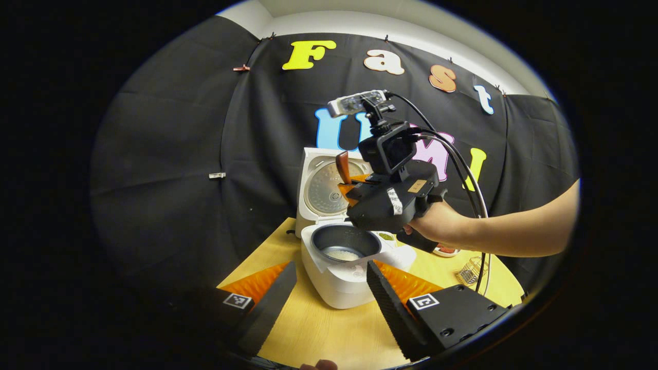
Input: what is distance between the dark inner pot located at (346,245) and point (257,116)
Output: 0.840 m
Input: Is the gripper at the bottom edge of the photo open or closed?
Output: It is open
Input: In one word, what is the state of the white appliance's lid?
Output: Open
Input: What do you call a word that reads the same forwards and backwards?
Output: A palindrome
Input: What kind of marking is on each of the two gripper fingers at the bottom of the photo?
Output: Black-and-white square marker
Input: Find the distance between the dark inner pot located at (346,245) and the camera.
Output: 0.547 m
